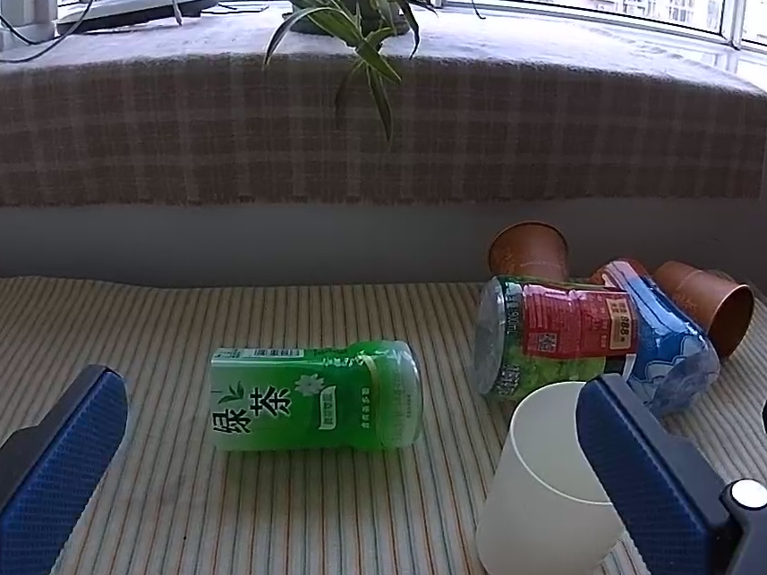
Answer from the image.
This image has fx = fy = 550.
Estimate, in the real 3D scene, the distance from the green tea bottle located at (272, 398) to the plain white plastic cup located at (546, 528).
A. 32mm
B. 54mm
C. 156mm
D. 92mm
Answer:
C
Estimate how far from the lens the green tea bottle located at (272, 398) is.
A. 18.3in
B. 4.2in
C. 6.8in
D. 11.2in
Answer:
D
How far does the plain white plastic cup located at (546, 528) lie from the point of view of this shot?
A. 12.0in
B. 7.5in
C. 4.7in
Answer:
B
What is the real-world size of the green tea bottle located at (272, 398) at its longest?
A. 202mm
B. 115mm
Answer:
B
